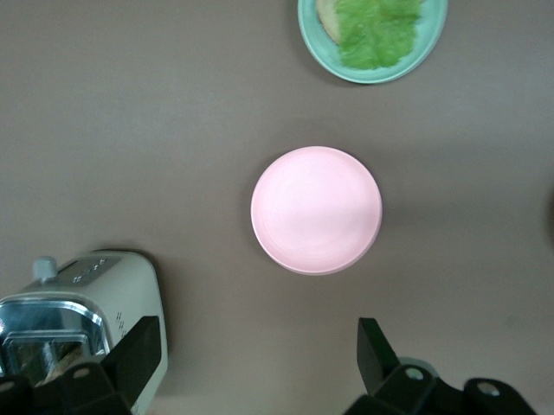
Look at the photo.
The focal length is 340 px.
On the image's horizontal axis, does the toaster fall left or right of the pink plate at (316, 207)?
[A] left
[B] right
A
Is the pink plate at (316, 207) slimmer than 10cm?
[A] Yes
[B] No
B
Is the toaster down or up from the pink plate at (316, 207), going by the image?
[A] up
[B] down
B
